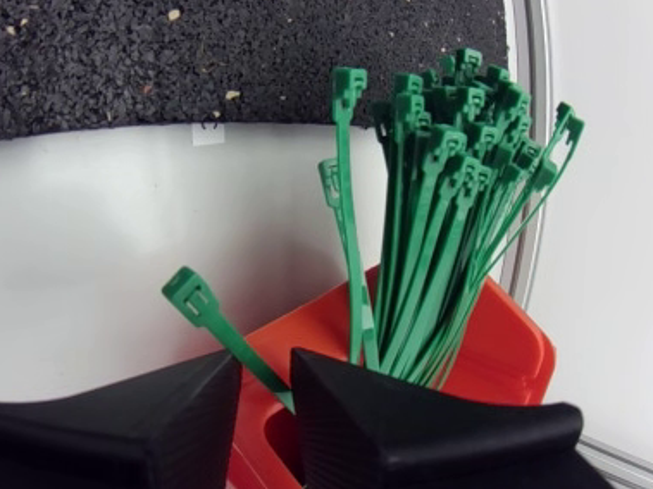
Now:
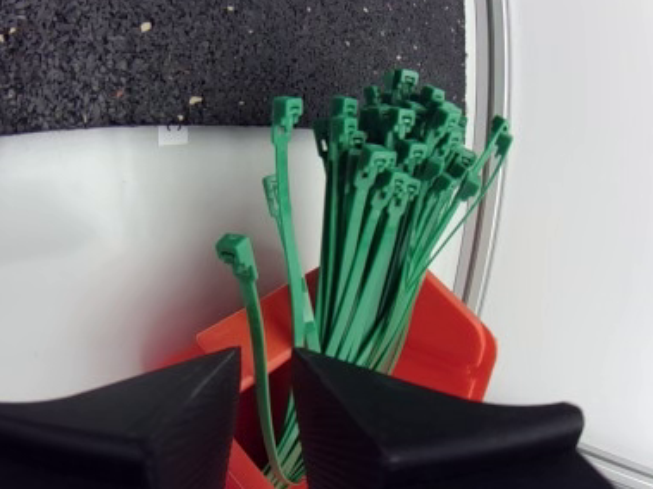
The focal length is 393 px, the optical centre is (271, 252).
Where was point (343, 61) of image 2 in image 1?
[388, 53]
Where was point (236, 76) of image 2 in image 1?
[276, 68]
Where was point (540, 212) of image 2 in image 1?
[585, 211]
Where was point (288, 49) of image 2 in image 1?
[330, 39]
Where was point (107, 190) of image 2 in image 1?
[137, 195]
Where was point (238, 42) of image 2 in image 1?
[277, 31]
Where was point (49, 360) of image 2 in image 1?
[76, 380]
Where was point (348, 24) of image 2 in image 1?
[391, 14]
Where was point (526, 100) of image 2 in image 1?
[568, 94]
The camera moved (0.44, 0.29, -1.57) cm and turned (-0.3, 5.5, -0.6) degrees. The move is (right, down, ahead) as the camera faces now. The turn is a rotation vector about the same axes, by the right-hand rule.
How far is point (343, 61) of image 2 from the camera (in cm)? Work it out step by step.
In image 1: (388, 53)
Lens distortion: too large to triangulate
Depth: about 20.7 cm
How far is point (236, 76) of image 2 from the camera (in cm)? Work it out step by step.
In image 1: (276, 68)
Lens distortion: too large to triangulate
Depth: about 16.3 cm
